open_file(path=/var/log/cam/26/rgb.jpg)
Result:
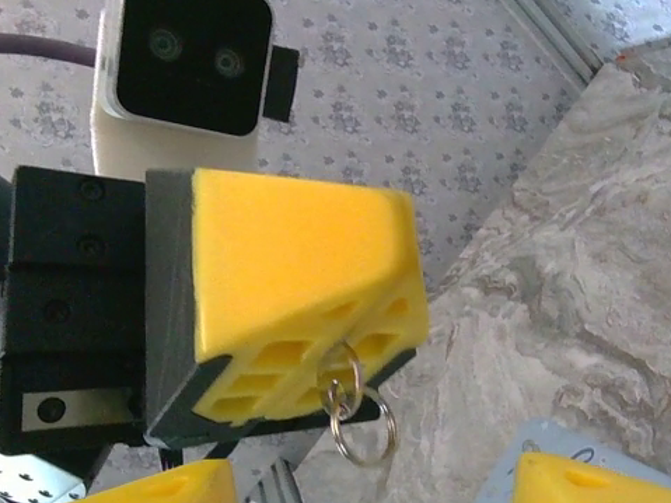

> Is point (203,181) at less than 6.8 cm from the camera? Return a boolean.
false
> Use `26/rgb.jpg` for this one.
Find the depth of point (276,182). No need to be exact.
roughly 9 cm
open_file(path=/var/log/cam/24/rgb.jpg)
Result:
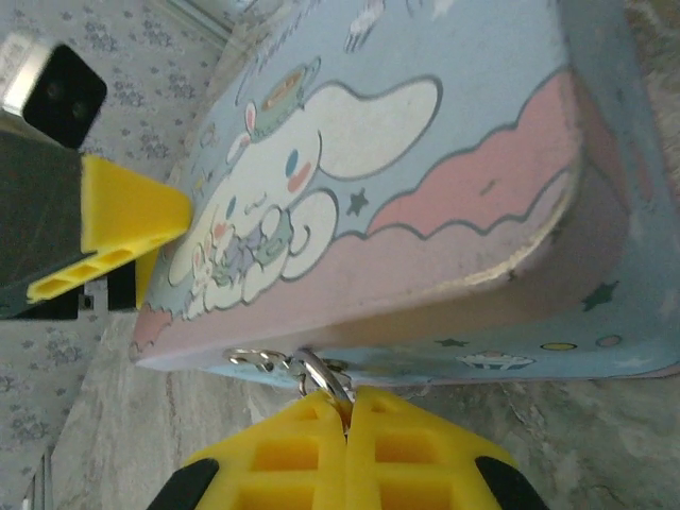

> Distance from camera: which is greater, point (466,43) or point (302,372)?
point (302,372)
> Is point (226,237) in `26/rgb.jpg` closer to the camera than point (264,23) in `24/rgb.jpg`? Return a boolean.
true
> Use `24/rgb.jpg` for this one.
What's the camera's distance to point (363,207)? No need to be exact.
roughly 7 cm
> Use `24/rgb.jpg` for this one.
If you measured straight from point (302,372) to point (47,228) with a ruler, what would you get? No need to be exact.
roughly 10 cm
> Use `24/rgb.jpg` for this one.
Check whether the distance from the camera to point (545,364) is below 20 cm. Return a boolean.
true
